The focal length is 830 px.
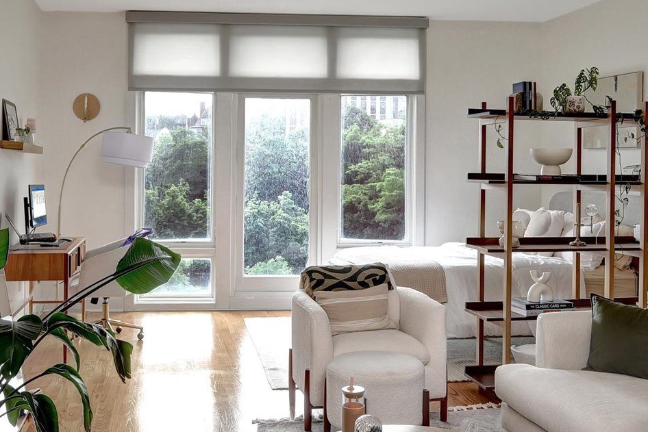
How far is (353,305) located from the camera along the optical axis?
14.7ft

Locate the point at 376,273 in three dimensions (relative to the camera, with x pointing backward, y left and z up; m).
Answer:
(-4.57, -0.28, -0.31)

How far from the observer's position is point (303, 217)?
7.83m

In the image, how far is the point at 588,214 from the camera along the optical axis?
22.3 feet

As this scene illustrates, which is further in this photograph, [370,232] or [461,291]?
[370,232]

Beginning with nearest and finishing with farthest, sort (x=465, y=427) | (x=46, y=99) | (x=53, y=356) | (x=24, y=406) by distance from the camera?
(x=24, y=406) → (x=465, y=427) → (x=53, y=356) → (x=46, y=99)

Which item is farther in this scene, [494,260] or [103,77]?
[103,77]

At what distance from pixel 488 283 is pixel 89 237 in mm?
3643

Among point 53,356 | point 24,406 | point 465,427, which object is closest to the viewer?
point 24,406

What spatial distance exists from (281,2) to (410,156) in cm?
200

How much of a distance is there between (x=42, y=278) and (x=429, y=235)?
400 cm

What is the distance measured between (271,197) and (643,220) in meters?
3.69

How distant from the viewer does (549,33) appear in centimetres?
797

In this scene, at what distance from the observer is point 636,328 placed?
3724mm

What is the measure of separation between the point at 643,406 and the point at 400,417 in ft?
3.91

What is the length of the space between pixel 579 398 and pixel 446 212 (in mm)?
4696

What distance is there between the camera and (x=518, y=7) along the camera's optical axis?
7.29m

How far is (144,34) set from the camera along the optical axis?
24.4 feet

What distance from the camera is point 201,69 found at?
751 centimetres

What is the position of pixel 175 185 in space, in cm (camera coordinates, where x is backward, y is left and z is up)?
(-765, 138, 29)

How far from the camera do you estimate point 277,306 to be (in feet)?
25.7

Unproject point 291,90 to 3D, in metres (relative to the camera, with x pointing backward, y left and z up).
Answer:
(-7.64, 0.31, 1.18)

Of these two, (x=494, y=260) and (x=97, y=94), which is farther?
(x=97, y=94)
